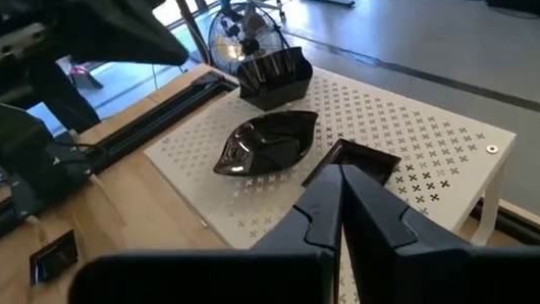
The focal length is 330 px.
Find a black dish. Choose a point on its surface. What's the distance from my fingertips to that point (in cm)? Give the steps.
Where the fingertips would meet: pixel (344, 176), depth ≈ 10.9 cm
Black dish: pixel (269, 142), depth ≈ 31.3 cm
Forward = object depth - fingertip depth = 31.3 - 10.9 = 20.4 cm
Right of the fingertips ≈ -5.2 cm
Down from the fingertips ≈ 0.3 cm
Distance = √(forward² + right² + down²) = √(20.4² + (-5.2)² + 0.3²) = 21.1 cm
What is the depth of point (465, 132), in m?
0.301
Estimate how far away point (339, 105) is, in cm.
37.3
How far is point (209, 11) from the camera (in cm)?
319.6
